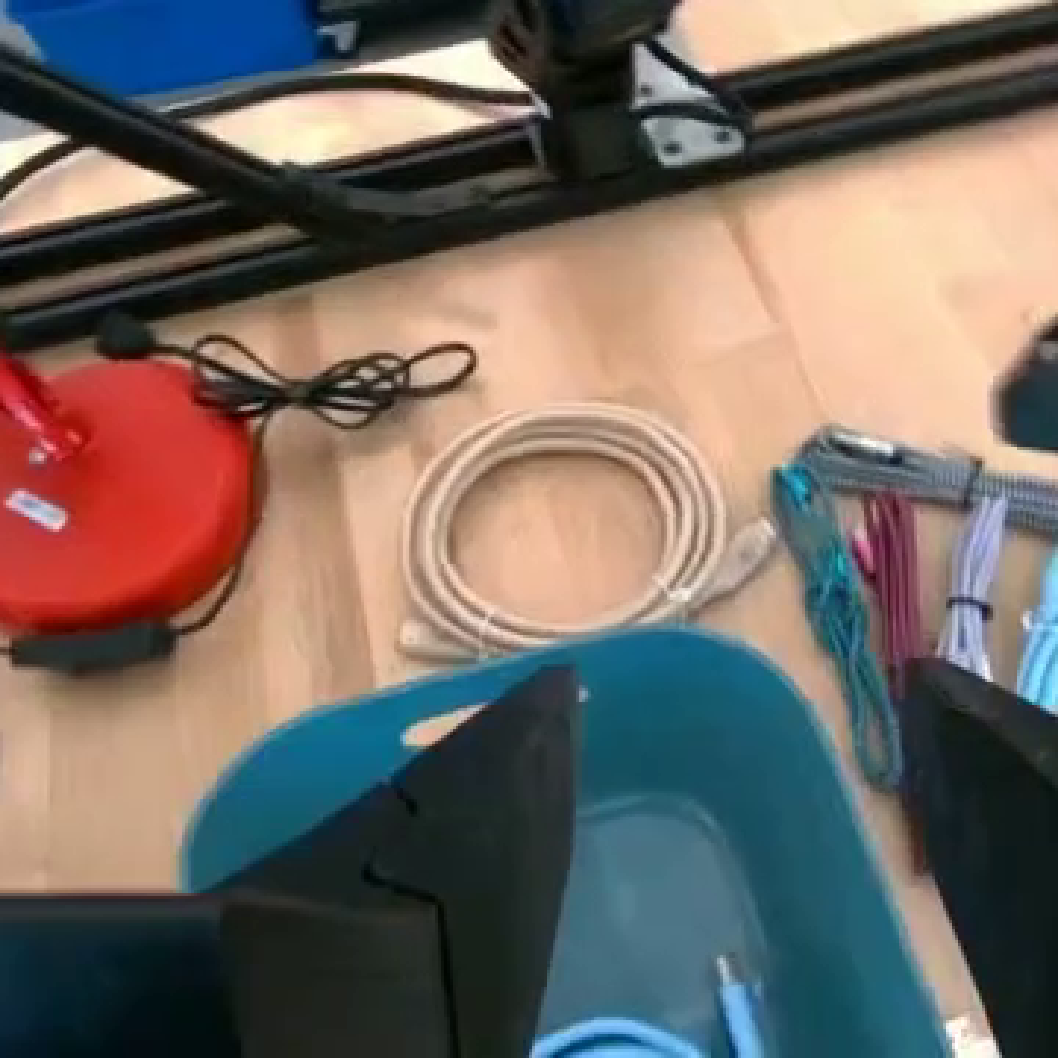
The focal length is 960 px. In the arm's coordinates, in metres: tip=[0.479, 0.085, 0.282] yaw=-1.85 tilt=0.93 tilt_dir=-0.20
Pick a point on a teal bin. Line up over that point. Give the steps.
Teal bin: pixel (721, 868)
Spot straight below the gripper: (751, 993)
Error right in the image ~ -0.009 m
Error up in the image ~ 0.045 m
Image right, in the arm's axes = (cos(yaw), sin(yaw)) = (cos(-1.85), sin(-1.85)) = (-0.276, -0.961)
Image up, in the arm's axes = (-sin(yaw), cos(yaw)) = (0.961, -0.276)
Move = error right * image right + error up * image up = -0.009 * (-0.276, -0.961) + 0.045 * (0.961, -0.276) = (0.046, -0.004) m
New position = tip + move = (0.479, 0.085) + (0.046, -0.004) = (0.525, 0.081) m
Distance to move = sqrt(0.046**2 + (-0.004)**2) = 0.046 m
Lined up already (within 0.02 m)? 0.046 >= 0.02, so no
